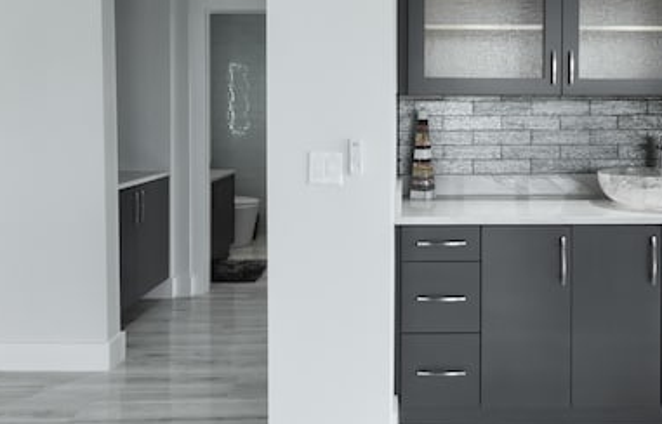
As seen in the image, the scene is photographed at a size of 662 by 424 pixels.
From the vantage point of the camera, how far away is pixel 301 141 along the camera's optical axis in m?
2.80

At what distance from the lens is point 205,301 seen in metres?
5.84

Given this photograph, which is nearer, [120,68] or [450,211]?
[450,211]

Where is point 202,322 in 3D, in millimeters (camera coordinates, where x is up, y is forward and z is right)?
(-692, 5279, -807)

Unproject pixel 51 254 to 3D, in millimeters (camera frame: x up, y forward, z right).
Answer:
(-210, 4251, -1409)

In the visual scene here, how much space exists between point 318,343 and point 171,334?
2.36 metres

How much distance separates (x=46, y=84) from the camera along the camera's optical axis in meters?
4.18

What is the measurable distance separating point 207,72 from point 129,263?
5.37 feet

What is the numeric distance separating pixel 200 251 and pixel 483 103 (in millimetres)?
2883

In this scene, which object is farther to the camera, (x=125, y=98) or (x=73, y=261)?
(x=125, y=98)

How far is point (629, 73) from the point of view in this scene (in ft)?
11.4

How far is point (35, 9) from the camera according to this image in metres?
4.14

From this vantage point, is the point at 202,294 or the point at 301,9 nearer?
the point at 301,9

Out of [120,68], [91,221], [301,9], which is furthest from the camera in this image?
[120,68]

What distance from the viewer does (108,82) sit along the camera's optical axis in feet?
14.0

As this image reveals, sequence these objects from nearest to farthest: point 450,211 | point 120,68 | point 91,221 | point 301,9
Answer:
point 301,9, point 450,211, point 91,221, point 120,68

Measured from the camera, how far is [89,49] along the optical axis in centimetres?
415

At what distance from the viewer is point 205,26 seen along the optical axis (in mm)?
5866

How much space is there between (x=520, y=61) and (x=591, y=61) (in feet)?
1.03

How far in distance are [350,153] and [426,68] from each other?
3.00 feet

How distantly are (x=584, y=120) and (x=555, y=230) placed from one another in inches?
33.8

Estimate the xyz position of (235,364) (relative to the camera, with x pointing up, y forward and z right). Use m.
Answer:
(-0.79, 4.37, -0.49)

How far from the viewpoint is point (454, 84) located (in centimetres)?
348
